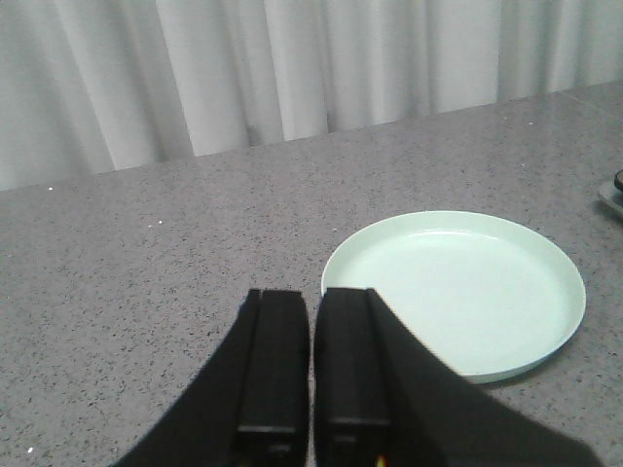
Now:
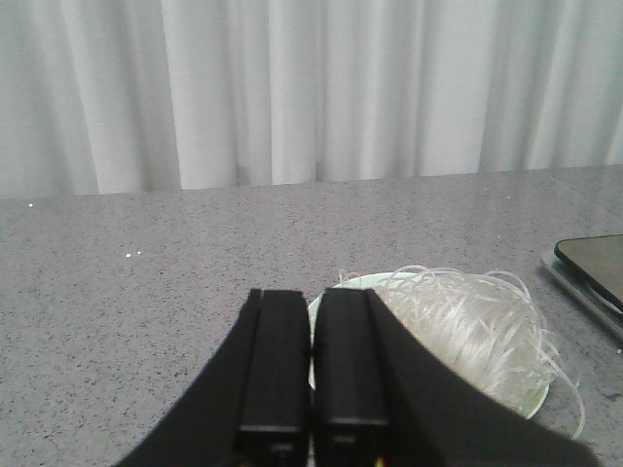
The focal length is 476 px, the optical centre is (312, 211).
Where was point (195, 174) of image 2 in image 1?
[206, 140]
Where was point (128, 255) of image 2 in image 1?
[149, 226]
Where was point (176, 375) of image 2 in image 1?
[209, 334]
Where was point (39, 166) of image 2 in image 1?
[53, 150]
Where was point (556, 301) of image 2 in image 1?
[588, 222]
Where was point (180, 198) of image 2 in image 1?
[194, 165]
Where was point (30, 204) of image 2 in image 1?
[50, 188]
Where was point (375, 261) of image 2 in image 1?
[396, 204]
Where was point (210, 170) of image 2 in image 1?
[221, 134]
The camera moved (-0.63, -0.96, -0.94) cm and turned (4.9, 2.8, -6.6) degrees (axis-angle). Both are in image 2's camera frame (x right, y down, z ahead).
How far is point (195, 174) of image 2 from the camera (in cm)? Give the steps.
Match in image 1: (206, 140)
Lens distortion: small
Corrected for the turn = (206, 140) rotated by (-4.9, -2.8, 6.6) degrees = (189, 167)
Disparity in y = 167 − 174 = -7 px, too small to triangulate
Estimated depth ≈ 69.3 cm
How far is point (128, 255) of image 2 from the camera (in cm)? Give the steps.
Match in image 1: (149, 226)
Lens distortion: small
Corrected for the turn = (149, 226) rotated by (-4.9, -2.8, 6.6) degrees = (119, 247)
Disparity in x = 119 − 128 = -9 px, too small to triangulate
Estimated depth ≈ 52.8 cm
